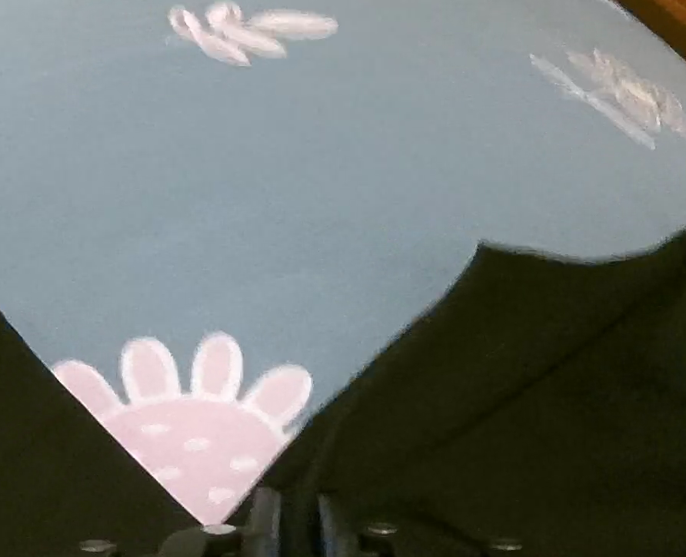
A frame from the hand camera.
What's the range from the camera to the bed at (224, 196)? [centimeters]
about 24.9 cm
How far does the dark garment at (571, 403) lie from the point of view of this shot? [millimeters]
about 198 mm
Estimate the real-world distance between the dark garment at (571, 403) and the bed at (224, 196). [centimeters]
about 16.8 cm
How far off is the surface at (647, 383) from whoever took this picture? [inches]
about 8.4 in
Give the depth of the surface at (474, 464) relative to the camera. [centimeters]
about 17.4 cm
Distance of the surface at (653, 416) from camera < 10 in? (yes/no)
yes
